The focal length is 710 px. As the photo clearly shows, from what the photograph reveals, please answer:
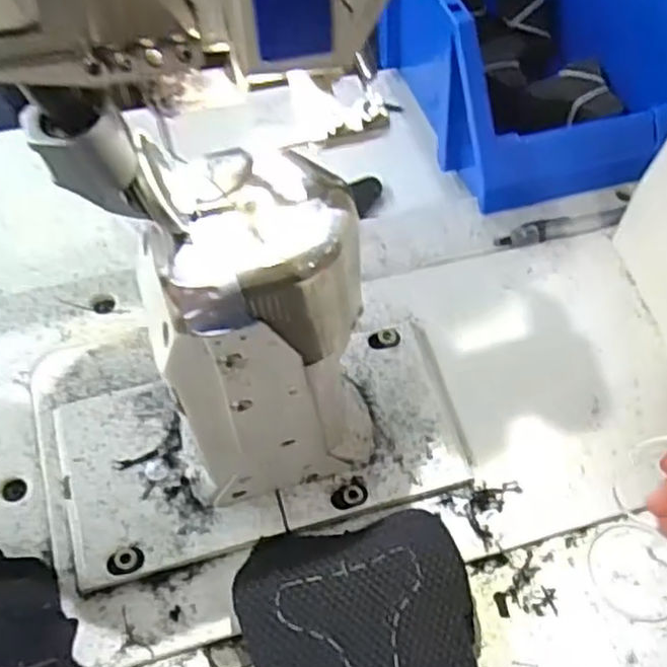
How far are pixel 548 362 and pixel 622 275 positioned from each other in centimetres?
8.6

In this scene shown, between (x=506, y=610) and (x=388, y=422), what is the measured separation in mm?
115

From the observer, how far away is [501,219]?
46.8 centimetres

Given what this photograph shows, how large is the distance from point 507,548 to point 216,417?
16.8cm

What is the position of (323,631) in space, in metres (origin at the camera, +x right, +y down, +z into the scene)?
(-0.004, 0.134, 0.308)

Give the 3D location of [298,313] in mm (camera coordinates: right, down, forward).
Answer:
(-11, -6, 254)

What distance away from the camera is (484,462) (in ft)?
1.221

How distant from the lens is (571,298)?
0.426 metres

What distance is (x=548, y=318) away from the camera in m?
0.418

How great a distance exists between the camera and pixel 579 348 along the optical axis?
1.331ft

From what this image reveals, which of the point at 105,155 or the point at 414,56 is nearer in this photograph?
the point at 105,155

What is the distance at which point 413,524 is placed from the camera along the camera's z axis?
1.105ft

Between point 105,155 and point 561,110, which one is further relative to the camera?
point 561,110

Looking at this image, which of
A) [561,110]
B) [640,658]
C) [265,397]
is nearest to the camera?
[265,397]

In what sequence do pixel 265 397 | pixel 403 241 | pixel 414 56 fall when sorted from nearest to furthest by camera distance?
pixel 265 397 → pixel 403 241 → pixel 414 56

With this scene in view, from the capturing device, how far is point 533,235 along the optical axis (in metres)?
0.452

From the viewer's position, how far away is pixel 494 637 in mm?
323

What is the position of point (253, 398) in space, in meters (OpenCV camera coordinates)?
(-0.029, 0.026, 0.277)

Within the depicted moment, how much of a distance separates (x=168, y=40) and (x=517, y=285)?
309 mm

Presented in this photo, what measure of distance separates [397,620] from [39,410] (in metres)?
0.222

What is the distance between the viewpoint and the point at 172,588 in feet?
1.134

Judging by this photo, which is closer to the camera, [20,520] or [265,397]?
[265,397]

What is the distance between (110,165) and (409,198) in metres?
0.346
